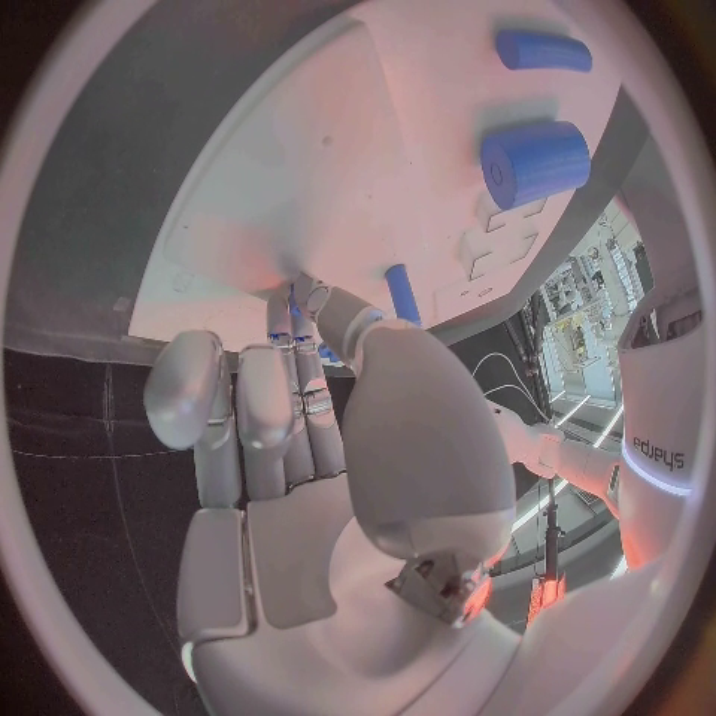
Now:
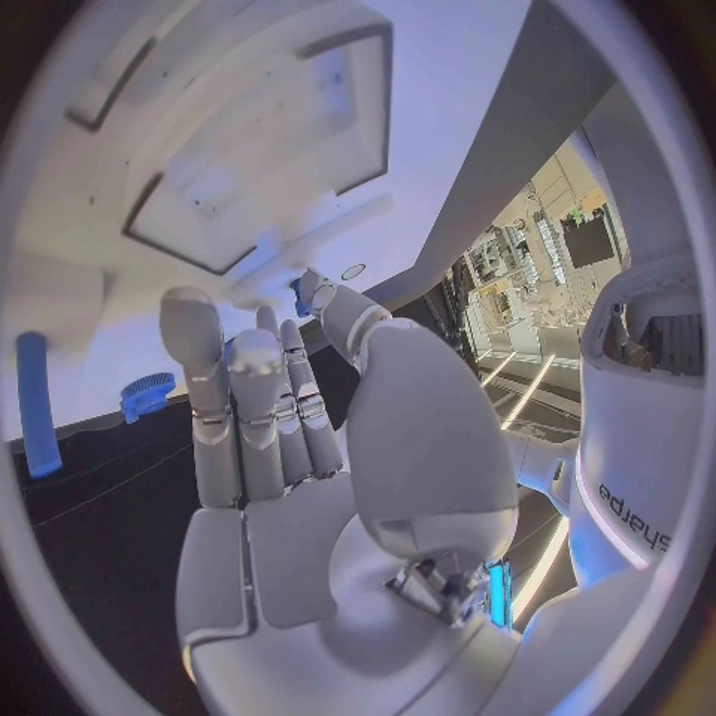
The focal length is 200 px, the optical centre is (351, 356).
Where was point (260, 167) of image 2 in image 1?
[499, 253]
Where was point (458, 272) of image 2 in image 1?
[535, 304]
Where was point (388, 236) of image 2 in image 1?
[504, 274]
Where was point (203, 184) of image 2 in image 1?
[489, 254]
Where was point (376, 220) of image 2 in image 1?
[504, 266]
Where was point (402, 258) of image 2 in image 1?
[505, 287]
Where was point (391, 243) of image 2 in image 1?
[504, 278]
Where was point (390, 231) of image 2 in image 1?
[506, 271]
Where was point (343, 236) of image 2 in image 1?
[490, 272]
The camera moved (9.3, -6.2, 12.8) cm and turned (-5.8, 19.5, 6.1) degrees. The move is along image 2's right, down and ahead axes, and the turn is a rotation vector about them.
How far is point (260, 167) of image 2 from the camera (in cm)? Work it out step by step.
Match in image 1: (499, 253)
Lens distortion: too large to triangulate
Estimated depth ≈ 3.9 cm
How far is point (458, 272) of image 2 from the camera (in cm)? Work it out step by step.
Match in image 1: (535, 304)
Lens distortion: too large to triangulate
Estimated depth ≈ 60.4 cm
